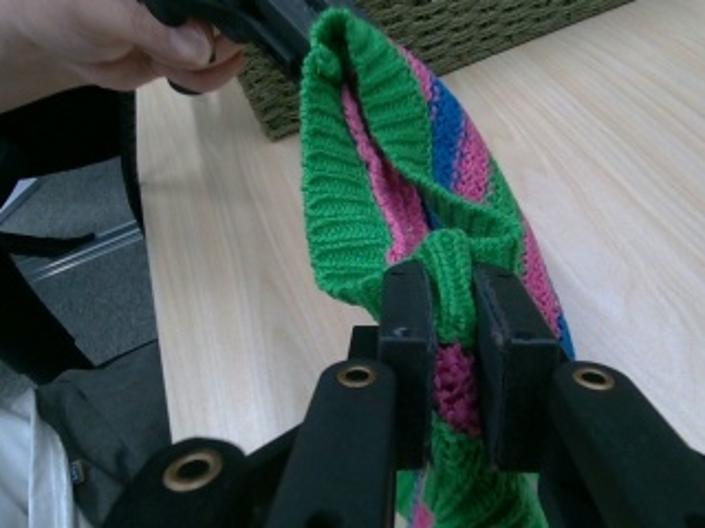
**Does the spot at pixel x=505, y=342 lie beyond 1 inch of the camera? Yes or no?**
Yes

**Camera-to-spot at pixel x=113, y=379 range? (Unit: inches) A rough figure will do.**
15 inches

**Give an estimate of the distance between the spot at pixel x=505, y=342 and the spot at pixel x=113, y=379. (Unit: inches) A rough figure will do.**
15 inches

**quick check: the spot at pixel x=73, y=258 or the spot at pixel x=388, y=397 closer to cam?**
The spot at pixel x=388, y=397

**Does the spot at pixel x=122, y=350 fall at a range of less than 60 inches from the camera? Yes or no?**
Yes

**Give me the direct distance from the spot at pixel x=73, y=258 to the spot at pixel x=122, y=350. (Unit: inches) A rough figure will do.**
15 inches

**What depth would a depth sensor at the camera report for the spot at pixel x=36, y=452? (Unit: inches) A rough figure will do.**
13 inches

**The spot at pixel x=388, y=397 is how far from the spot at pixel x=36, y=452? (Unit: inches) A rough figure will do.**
14 inches

